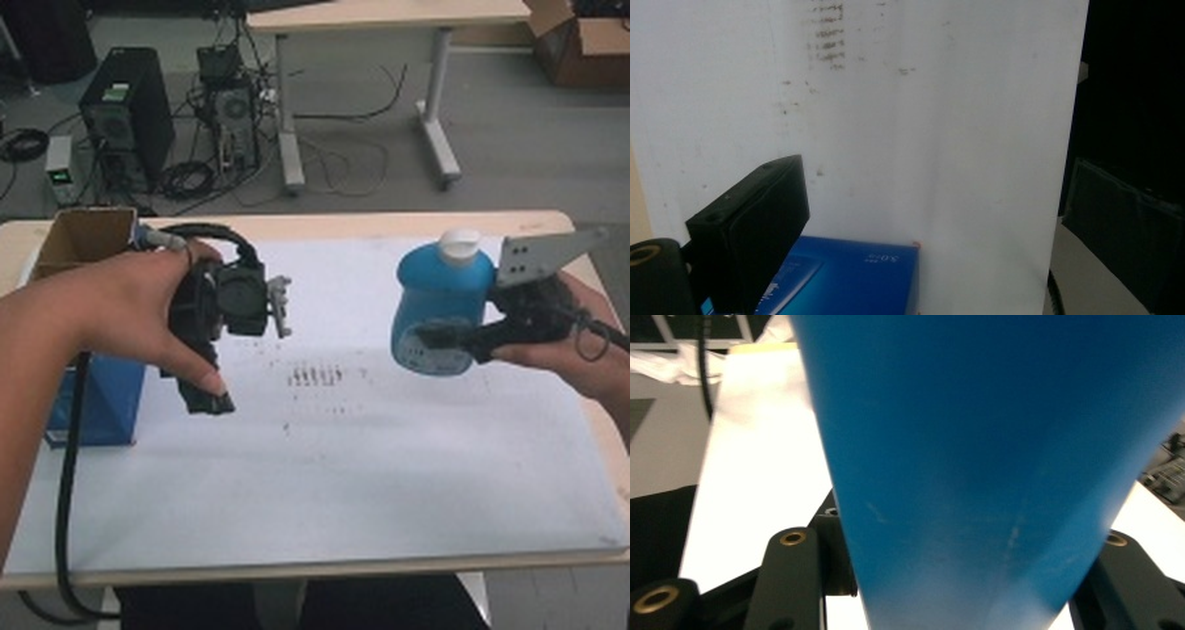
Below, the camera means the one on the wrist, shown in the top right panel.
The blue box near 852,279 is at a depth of 27 cm.
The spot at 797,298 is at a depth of 24 cm.
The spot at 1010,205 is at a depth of 30 cm.
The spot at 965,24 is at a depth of 26 cm.
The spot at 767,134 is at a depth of 32 cm.
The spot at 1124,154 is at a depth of 36 cm.
